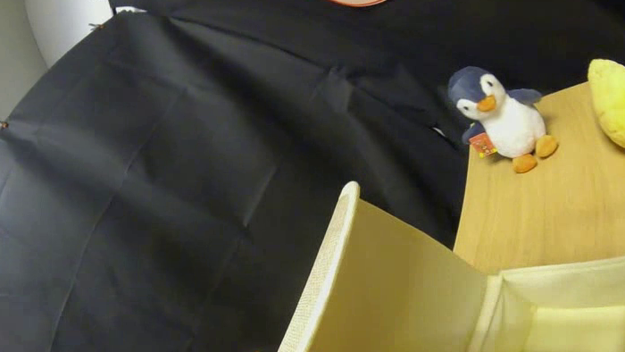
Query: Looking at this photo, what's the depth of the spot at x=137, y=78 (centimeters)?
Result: ~73.6cm.
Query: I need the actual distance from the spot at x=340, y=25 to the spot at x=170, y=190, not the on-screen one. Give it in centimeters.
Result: ~68.0cm.
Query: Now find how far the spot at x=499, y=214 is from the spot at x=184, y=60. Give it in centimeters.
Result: ~92.6cm.
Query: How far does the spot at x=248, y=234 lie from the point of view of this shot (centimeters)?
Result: ~73.3cm.
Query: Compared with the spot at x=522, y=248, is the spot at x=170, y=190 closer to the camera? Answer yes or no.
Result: No.
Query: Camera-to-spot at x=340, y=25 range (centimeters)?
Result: ~70.2cm.
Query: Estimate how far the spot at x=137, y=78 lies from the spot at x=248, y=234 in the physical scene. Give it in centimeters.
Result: ~64.4cm.
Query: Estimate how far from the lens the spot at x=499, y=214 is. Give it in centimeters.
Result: ~47.0cm.
